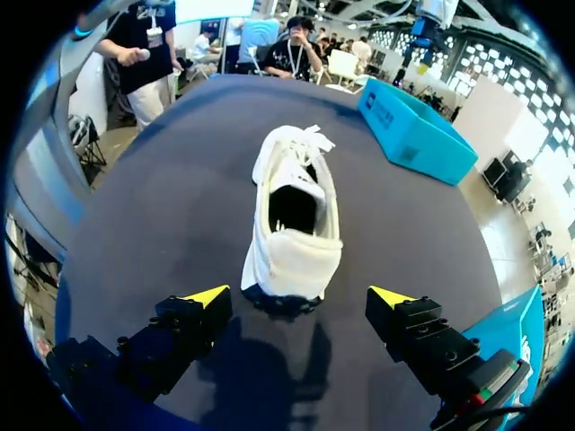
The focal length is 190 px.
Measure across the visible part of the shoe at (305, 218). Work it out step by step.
Actual size ≈ 7.2 cm
Endpoints: (255, 214), (337, 222)
Size in the image = √((337 − 255)² + (222 − 214)²) = 82 px
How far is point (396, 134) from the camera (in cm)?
38.0
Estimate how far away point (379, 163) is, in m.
0.397
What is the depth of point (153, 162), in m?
0.269
